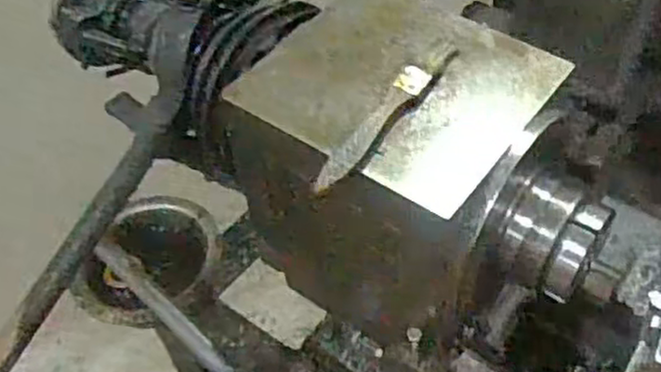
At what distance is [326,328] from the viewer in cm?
66.7

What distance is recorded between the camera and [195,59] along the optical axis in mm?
541

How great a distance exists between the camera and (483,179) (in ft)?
1.351

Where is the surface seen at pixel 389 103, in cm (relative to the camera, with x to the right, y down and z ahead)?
(3.7, -5.1, 44.7)

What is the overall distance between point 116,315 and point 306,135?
334 millimetres

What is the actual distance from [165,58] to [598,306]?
1.247ft

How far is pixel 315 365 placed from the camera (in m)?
0.675

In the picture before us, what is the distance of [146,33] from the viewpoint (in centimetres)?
60.4

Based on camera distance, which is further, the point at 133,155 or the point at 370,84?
the point at 133,155

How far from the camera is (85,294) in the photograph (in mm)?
674

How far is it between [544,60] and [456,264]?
144mm

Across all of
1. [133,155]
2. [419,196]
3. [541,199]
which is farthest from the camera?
[133,155]

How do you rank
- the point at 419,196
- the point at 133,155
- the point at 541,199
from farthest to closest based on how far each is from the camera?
the point at 133,155, the point at 541,199, the point at 419,196

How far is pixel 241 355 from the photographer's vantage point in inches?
27.62

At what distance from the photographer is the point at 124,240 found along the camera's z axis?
0.717 metres

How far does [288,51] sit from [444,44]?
0.338ft

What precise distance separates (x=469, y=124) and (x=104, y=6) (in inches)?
13.44

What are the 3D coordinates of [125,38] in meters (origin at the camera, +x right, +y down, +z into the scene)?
(-0.166, -0.122, 0.626)

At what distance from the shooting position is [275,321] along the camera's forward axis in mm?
1616

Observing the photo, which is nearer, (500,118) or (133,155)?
(500,118)

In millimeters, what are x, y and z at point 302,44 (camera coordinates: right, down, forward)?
(-17, -94, 489)

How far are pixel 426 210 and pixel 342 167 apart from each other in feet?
0.173
